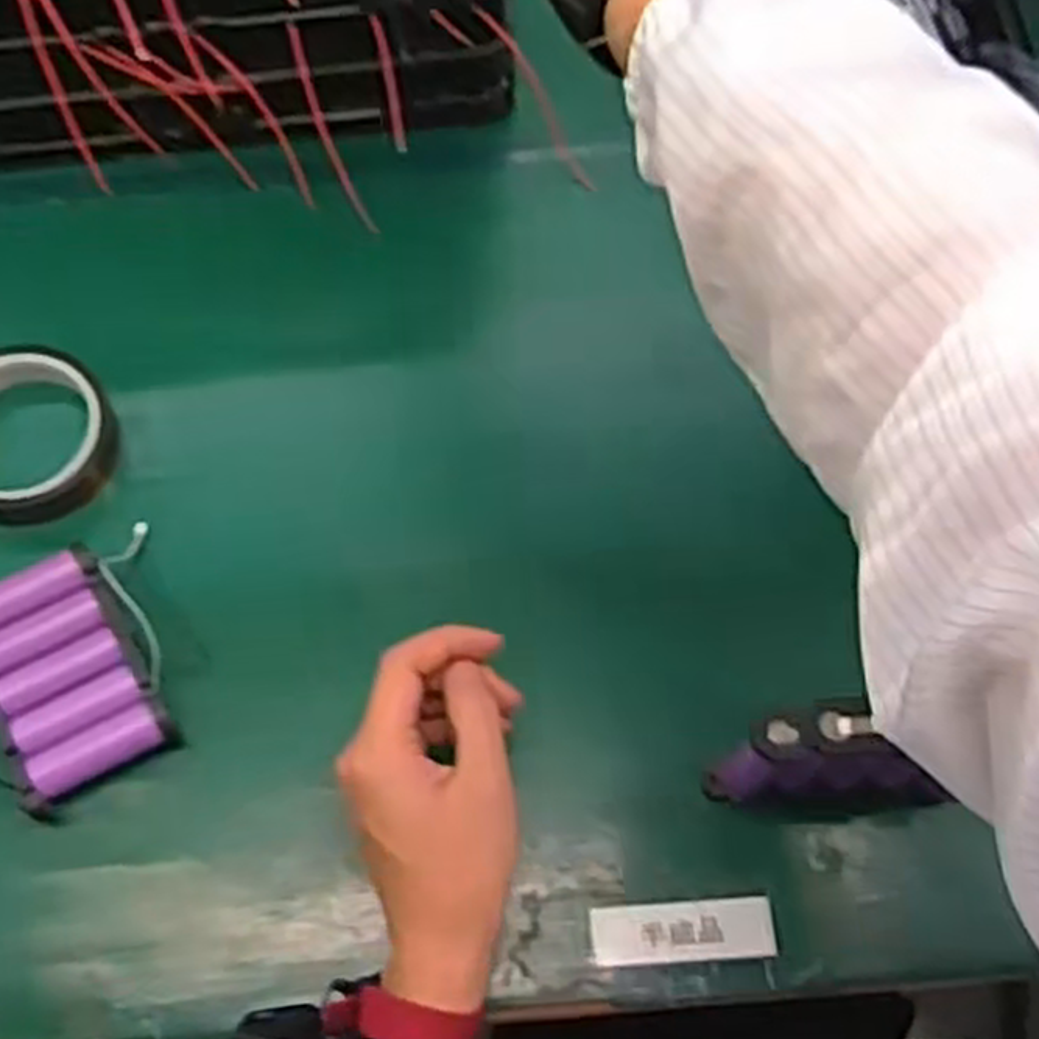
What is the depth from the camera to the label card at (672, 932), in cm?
53.3
